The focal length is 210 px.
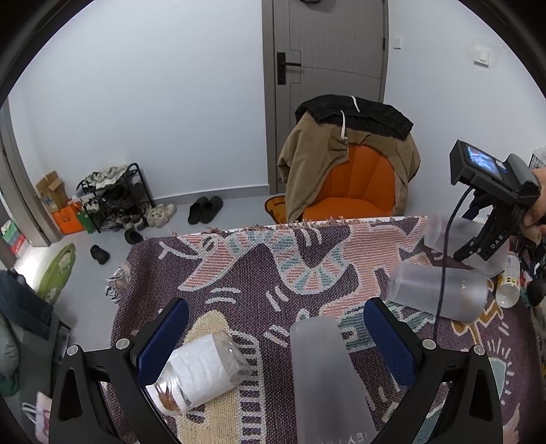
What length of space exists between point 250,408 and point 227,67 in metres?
1.53

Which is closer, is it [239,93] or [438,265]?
[438,265]

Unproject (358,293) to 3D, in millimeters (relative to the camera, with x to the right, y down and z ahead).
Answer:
(121, 81, 278)

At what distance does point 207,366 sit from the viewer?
159mm

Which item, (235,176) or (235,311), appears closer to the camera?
(235,311)

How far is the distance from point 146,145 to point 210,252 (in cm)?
148.0

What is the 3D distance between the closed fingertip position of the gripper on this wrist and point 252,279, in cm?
17.5

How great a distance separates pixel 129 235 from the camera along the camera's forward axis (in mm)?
1331

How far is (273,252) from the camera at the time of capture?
0.31m

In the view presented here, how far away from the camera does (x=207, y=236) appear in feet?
1.00

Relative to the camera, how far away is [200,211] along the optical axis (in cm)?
151.8

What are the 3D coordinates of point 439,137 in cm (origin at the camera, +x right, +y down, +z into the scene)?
(90.6, -54.9, 78.9)

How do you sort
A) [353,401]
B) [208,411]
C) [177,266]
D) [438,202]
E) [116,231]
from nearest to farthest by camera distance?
[353,401], [208,411], [177,266], [438,202], [116,231]

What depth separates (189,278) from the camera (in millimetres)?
295

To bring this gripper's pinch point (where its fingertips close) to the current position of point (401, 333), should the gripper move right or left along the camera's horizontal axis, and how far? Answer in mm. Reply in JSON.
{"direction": "right", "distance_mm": 56}

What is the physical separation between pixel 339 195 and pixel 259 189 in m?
0.89

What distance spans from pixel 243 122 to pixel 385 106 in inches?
37.63

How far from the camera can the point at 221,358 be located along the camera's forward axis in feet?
0.55

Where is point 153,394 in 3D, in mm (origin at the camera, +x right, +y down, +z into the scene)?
(-113, 148, 130)

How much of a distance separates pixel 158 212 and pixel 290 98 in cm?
131.6

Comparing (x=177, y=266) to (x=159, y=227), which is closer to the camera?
(x=177, y=266)

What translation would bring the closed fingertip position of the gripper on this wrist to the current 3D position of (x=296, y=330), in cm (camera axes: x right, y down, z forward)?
(2.2, 6.2, 7.3)

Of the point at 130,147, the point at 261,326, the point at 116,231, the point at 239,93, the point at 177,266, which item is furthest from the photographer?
the point at 116,231

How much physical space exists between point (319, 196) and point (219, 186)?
1.01 meters

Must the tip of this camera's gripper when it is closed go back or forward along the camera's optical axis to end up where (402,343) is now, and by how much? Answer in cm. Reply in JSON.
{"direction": "back", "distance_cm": 6.3}

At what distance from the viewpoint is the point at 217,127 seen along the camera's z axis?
1.29 m

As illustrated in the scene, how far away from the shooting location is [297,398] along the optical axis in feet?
0.50
